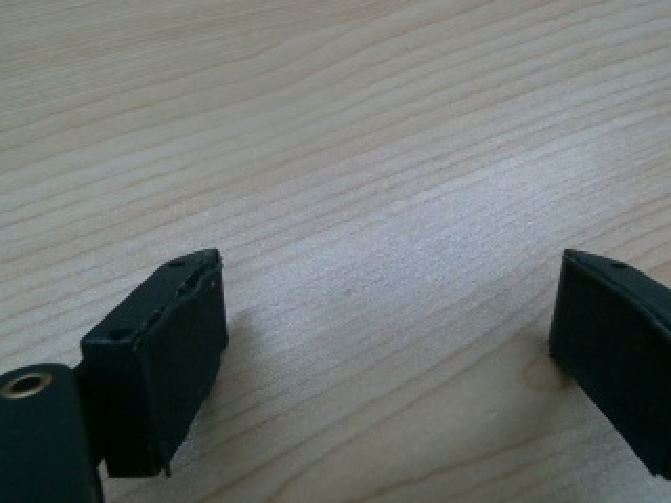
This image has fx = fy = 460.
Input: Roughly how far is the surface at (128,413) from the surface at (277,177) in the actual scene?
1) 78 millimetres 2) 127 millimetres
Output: 1) 78 millimetres
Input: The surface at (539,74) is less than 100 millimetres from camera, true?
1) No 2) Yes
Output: 1) No
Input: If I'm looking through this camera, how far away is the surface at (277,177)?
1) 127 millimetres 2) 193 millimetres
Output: 1) 127 millimetres
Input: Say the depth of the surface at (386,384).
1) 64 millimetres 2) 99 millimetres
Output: 2) 99 millimetres
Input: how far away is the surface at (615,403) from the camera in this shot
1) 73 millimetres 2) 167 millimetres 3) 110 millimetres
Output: 1) 73 millimetres
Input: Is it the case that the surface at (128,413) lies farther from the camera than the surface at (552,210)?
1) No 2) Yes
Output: 1) No
